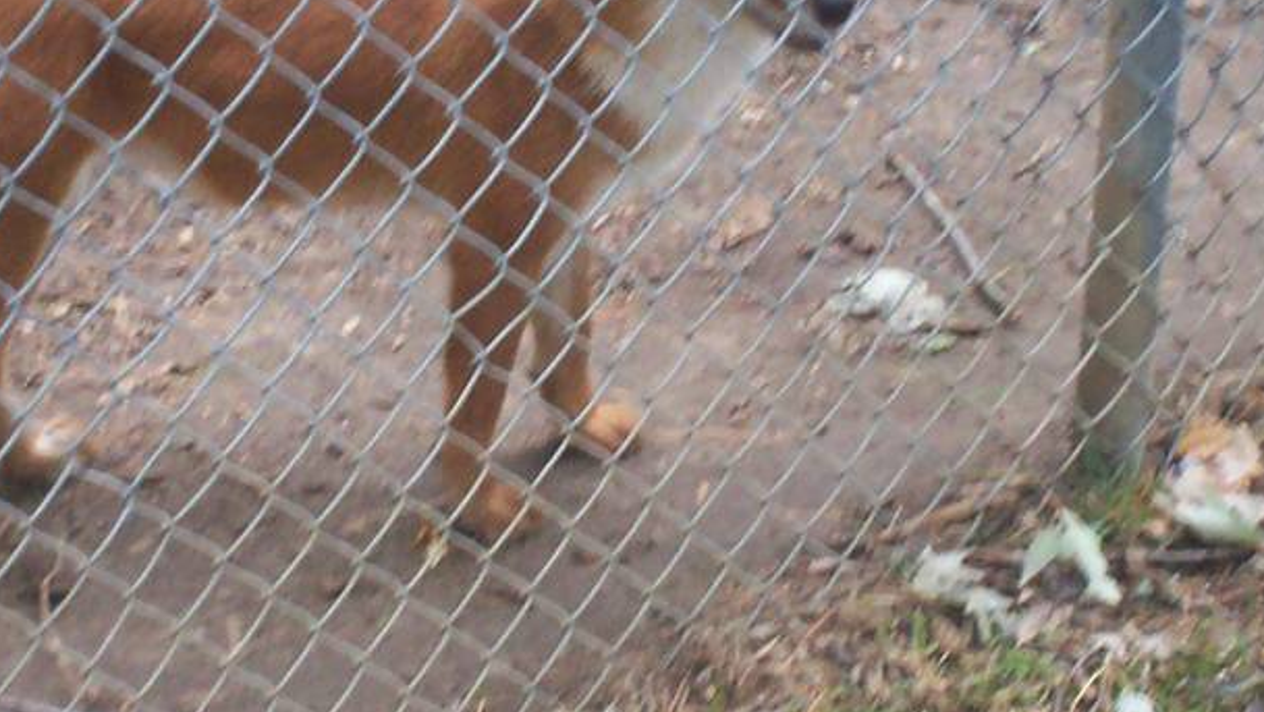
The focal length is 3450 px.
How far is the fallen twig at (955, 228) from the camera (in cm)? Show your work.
Edges: (896, 150), (1008, 320)
Real size ≈ 18.5 cm
Size in pixels = √((1008 − 896)² + (320 − 150)²) = 204 px
Depth = focal length × real size / size in pixels = 3450 × 18.5 / 204 = 312.9 cm
